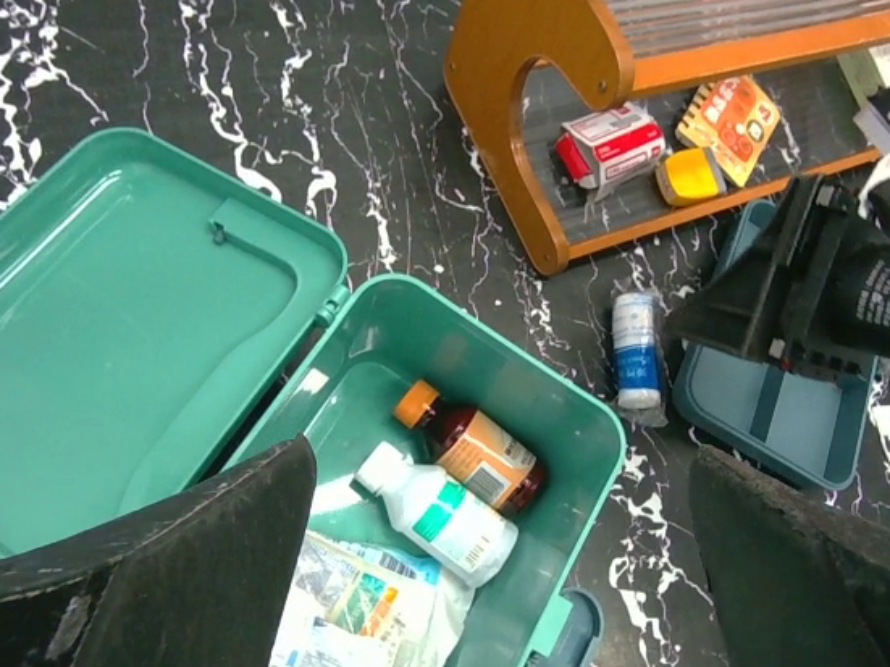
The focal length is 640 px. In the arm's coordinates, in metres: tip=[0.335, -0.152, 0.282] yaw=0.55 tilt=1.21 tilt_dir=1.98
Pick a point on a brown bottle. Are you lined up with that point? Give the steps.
Brown bottle: at (472, 448)
Going straight down, the gripper lands at: (360, 533)
Gap right in the image: about 0.057 m
Gap up in the image: about 0.049 m
Image right, in the arm's axes = (cos(yaw), sin(yaw)) = (cos(0.55), sin(0.55)) = (0.853, 0.523)
Image up, in the arm's axes = (-sin(yaw), cos(yaw)) = (-0.523, 0.853)
Move = gap right * image right + gap up * image up = 0.057 * (0.853, 0.523) + 0.049 * (-0.523, 0.853) = (0.023, 0.072) m
Goal = tip + move = (0.335, -0.152) + (0.023, 0.072) = (0.358, -0.080) m
Distance to move = sqrt(0.023^2 + 0.072^2) = 0.076 m
Lined up (within 0.02 m)? 0.076 >= 0.02, so no
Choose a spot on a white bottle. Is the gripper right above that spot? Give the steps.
White bottle: at (432, 511)
Going straight down, the gripper lands at: (360, 533)
Gap right in the image: about 0.035 m
Gap up in the image: about 0.010 m
Image right, in the arm's axes = (cos(yaw), sin(yaw)) = (cos(0.55), sin(0.55)) = (0.853, 0.523)
Image up, in the arm's axes = (-sin(yaw), cos(yaw)) = (-0.523, 0.853)
Move = gap right * image right + gap up * image up = 0.035 * (0.853, 0.523) + 0.010 * (-0.523, 0.853) = (0.025, 0.027) m
Goal = tip + move = (0.335, -0.152) + (0.025, 0.027) = (0.360, -0.125) m
Distance to move = sqrt(0.025^2 + 0.027^2) = 0.037 m
Lined up (within 0.02 m)? 0.037 >= 0.02, so no
